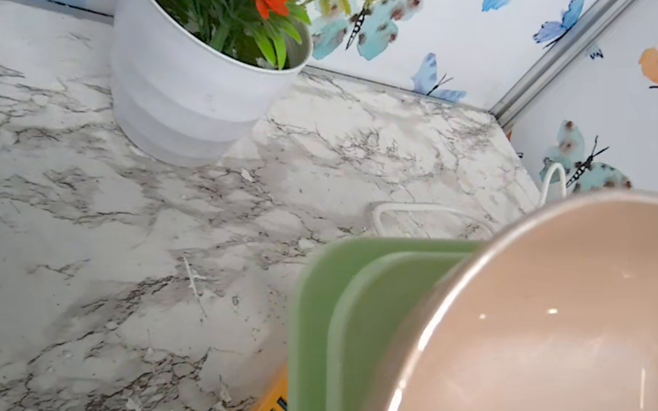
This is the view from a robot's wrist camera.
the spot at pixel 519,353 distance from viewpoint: 11.5 cm
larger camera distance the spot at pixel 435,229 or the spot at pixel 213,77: the spot at pixel 435,229
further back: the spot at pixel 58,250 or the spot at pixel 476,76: the spot at pixel 476,76
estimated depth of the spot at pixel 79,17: 44.8 cm
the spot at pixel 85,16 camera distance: 45.1 cm
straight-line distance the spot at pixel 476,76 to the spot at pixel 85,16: 54.0 cm
